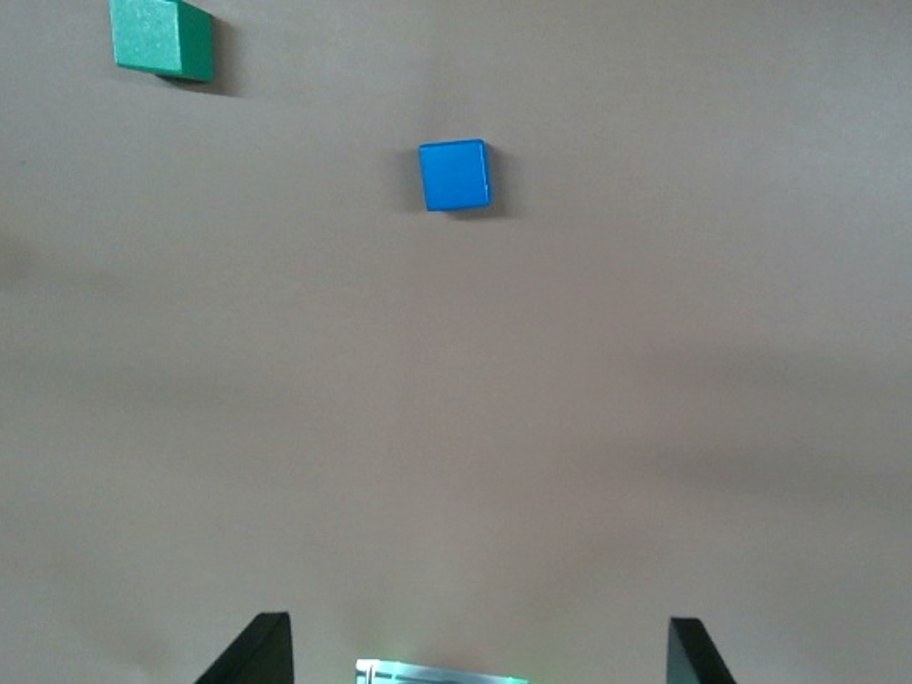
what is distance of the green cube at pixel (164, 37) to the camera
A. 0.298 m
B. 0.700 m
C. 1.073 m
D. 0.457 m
D
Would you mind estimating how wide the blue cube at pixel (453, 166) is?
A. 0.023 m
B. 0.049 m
B
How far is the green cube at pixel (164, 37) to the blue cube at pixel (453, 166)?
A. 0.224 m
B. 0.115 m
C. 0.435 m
A
